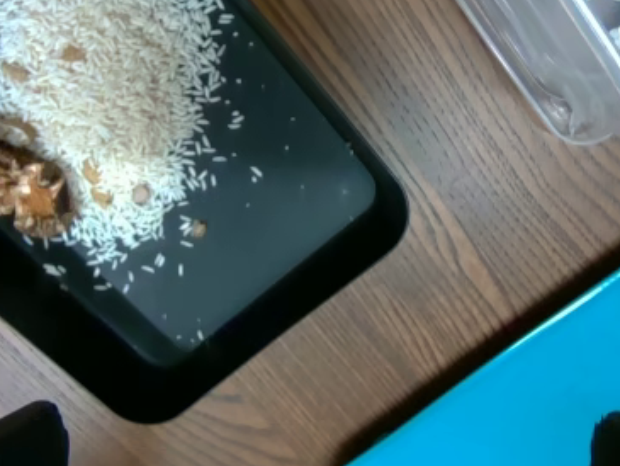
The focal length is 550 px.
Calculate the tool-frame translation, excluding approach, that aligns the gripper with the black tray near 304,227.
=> left: 1.5 centimetres; down: 5.2 centimetres
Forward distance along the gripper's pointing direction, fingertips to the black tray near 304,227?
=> around 19.7 centimetres
